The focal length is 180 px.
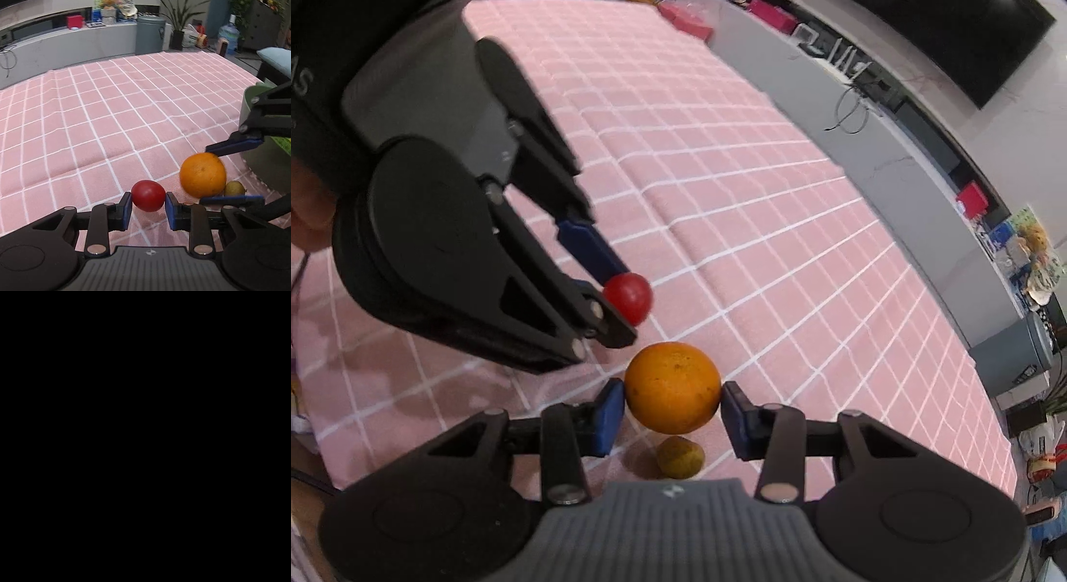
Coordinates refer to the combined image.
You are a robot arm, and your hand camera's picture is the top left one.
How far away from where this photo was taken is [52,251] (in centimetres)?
5.0

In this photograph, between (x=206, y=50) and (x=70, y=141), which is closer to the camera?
(x=70, y=141)

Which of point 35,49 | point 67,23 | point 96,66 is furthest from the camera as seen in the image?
point 67,23

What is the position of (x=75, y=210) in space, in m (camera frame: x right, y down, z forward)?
(-0.043, 0.040, 0.101)

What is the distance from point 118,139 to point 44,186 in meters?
0.12

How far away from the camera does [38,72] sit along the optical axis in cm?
122.3

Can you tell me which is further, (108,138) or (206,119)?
(206,119)

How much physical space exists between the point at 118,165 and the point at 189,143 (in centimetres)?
10.3

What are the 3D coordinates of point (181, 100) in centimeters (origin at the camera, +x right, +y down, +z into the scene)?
(6.7, -8.5, 32.9)

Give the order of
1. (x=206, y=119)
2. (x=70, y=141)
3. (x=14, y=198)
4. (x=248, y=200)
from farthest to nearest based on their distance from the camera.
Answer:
(x=206, y=119)
(x=70, y=141)
(x=14, y=198)
(x=248, y=200)

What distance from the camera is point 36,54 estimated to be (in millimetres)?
1118

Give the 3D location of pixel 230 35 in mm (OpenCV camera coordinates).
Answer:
(1039, -1383, 1766)

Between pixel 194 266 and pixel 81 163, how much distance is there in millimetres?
195

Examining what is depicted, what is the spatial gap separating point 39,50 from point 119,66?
1178 mm

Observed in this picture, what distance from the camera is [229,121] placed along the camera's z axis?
296mm

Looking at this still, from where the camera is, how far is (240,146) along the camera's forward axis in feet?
0.45

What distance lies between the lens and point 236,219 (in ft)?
0.27

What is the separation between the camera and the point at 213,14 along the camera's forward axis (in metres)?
1.82

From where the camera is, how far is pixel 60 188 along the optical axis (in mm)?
189

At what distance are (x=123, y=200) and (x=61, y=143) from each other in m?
0.15

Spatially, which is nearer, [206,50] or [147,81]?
[147,81]

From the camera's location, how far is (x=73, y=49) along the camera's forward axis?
1267 millimetres

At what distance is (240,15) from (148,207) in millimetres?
2744
